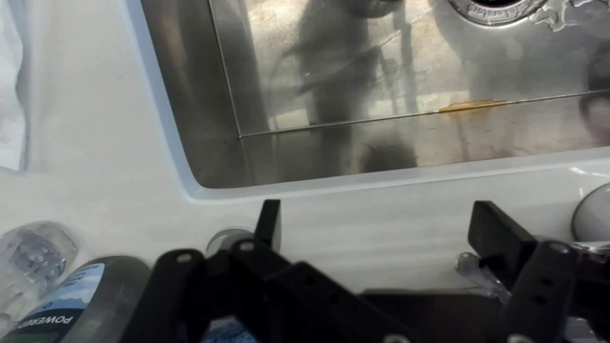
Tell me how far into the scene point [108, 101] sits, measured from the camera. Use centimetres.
21.4
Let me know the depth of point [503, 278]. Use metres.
0.131
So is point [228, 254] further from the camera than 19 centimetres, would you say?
no
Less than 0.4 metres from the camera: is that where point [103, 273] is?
yes
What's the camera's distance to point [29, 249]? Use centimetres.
24.6
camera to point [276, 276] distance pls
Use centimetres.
9.3
